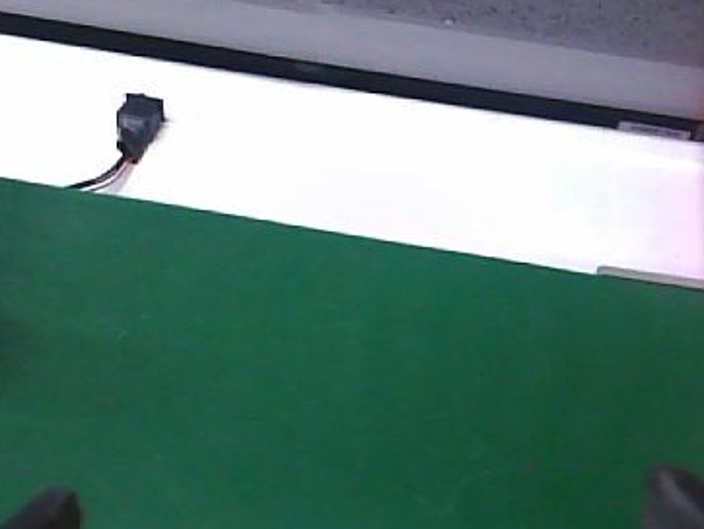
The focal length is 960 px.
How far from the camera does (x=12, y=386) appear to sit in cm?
32.2

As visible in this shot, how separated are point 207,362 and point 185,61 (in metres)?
0.281

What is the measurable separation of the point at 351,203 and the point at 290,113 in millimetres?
76

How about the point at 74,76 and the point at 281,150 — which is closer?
the point at 281,150

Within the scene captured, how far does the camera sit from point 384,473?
305 mm

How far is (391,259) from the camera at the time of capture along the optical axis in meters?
0.364

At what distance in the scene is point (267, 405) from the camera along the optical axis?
1.051 feet

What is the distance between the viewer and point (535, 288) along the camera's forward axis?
357mm

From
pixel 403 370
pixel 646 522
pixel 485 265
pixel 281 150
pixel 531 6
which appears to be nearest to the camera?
pixel 646 522

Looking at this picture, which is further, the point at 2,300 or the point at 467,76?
the point at 467,76

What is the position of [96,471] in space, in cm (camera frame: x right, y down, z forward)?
(-8.1, 6.6, 30.2)

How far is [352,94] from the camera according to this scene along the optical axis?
0.542 metres

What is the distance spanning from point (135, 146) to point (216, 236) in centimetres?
15.4

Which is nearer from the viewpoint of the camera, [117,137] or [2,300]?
[2,300]

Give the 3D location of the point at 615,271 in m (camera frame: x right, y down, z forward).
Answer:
(0.100, 0.003, 0.364)

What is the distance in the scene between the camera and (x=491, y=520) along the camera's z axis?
0.296 meters

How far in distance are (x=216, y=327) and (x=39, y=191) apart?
98mm

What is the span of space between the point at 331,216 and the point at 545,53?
0.151m

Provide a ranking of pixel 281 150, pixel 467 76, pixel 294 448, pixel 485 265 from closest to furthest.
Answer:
pixel 294 448, pixel 485 265, pixel 281 150, pixel 467 76

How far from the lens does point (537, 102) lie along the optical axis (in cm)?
54.9

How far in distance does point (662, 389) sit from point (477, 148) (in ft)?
0.704

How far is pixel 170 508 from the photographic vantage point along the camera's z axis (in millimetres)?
295

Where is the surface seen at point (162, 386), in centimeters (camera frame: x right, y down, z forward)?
(-6.4, 4.1, 32.4)
